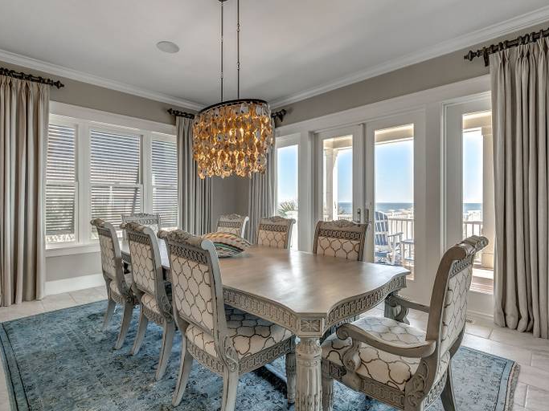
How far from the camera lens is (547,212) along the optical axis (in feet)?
8.11

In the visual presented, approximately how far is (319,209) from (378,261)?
3.53ft

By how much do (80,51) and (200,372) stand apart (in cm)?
337

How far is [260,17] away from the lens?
2612 millimetres

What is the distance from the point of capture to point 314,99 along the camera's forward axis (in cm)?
432

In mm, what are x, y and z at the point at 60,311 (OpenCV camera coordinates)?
(-2199, 1096, 3133)

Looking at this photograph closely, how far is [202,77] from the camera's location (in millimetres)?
3871

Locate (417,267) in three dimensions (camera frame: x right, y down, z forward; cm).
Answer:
(159, 69, 339)

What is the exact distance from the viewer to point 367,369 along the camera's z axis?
1.33 m

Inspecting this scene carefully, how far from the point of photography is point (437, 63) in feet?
10.4

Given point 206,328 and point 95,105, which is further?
point 95,105

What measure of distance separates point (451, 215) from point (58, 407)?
11.6ft

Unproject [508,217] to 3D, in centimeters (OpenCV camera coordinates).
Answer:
(204, 11, 266)

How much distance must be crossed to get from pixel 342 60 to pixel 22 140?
368 centimetres

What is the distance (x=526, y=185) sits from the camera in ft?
8.51

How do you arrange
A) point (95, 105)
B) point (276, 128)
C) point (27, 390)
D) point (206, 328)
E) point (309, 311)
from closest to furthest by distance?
point (309, 311) < point (206, 328) < point (27, 390) < point (95, 105) < point (276, 128)

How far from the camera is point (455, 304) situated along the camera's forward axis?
1.25 meters

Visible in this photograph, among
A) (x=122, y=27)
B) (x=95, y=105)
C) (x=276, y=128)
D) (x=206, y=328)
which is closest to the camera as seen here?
(x=206, y=328)

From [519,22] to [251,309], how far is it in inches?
128

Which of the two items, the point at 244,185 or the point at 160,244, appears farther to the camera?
the point at 244,185

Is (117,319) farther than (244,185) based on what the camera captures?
No

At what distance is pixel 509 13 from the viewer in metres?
2.56

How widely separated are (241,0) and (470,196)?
9.09 ft
